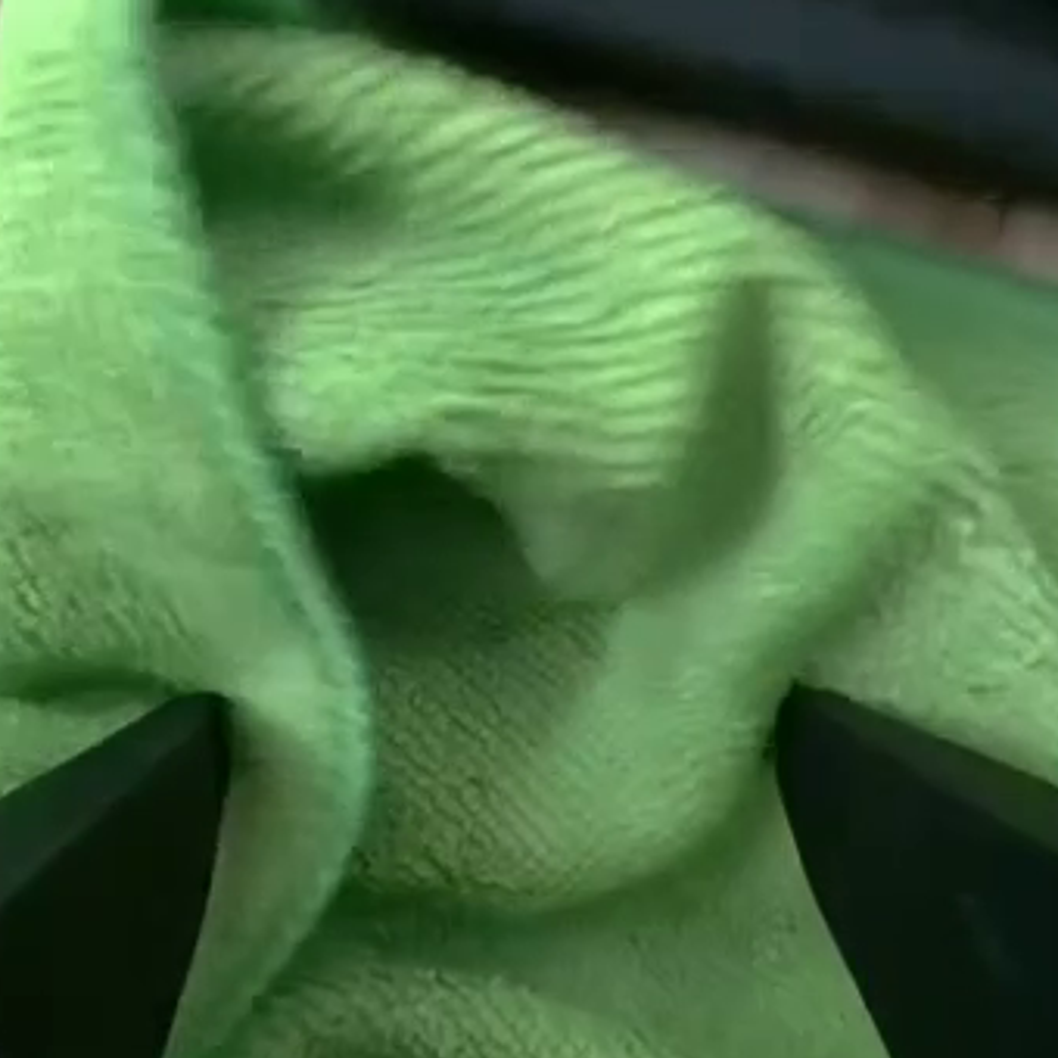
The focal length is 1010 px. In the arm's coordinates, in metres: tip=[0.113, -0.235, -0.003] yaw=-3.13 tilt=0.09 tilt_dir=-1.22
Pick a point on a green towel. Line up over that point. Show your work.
Green towel: pixel (315, 402)
Where the gripper would land: (518, 730)
Error right in the image ~ -0.020 m
Error up in the image ~ 0.036 m
Image right, in the arm's axes = (cos(yaw), sin(yaw)) = (cos(-3.13), sin(-3.13)) = (-1.000, -0.012)
Image up, in the arm's axes = (-sin(yaw), cos(yaw)) = (0.012, -1.000)
Move = error right * image right + error up * image up = -0.020 * (-1.000, -0.012) + 0.036 * (0.012, -1.000) = (0.020, -0.036) m
New position = tip + move = (0.113, -0.235) + (0.020, -0.036) = (0.133, -0.271) m
Length of the move = sqrt(0.020**2 + (-0.036)**2) = 0.041 m
Lined up already (within 0.02 m)? 0.041 >= 0.02, so no
